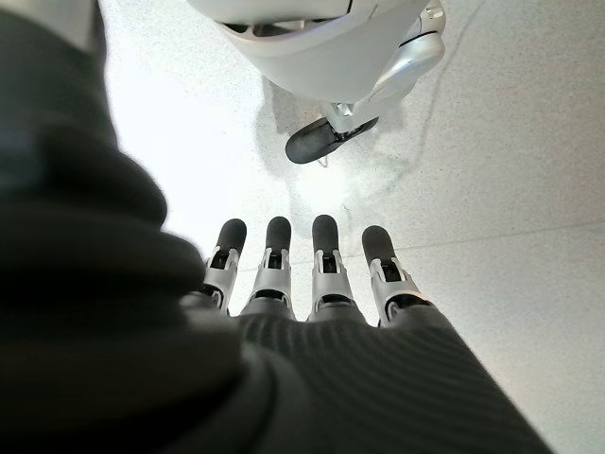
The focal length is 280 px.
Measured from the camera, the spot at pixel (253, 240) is 621 mm away.
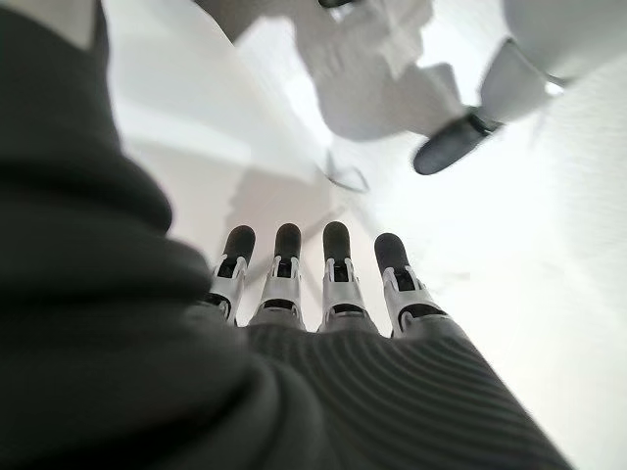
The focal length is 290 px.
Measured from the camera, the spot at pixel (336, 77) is 519 mm away.
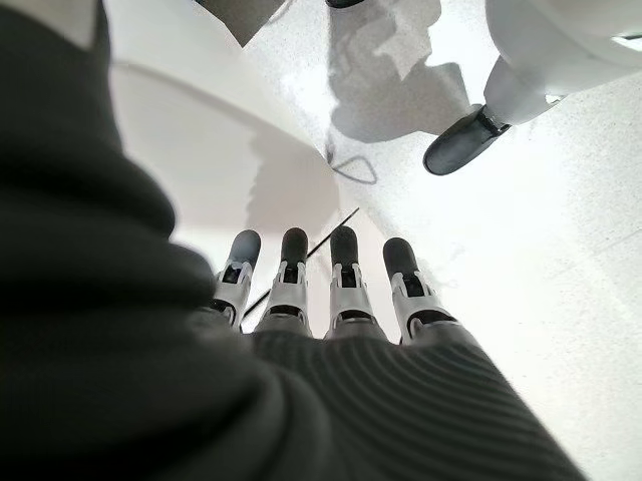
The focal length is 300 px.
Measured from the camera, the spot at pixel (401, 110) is 517 mm away.
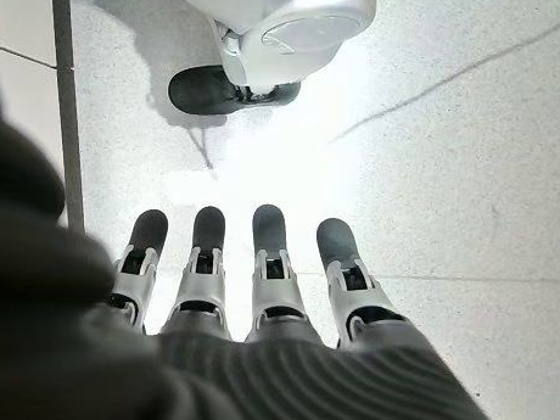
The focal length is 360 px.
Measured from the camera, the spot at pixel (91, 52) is 487 mm away.
